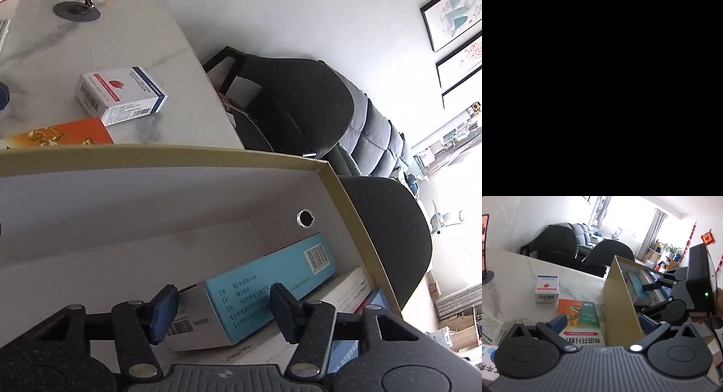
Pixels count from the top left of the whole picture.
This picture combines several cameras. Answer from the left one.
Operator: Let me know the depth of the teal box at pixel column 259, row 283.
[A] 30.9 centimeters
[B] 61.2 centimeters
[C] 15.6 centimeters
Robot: C
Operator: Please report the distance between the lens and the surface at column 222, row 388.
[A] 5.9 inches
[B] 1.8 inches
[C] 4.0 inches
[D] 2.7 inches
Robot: B
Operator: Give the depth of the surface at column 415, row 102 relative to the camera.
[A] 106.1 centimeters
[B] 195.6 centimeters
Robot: B
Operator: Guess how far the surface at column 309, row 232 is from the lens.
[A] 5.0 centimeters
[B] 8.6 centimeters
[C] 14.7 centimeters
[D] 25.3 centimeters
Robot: D
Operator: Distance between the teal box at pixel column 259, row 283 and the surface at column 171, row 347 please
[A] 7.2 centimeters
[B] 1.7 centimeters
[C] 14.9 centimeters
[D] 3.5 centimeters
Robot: A
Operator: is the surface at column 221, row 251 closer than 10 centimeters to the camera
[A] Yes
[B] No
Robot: B
